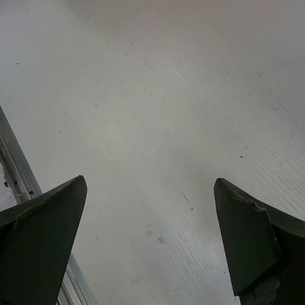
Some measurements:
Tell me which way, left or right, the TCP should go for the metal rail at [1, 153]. Left.
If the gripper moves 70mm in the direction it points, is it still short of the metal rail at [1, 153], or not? Yep.
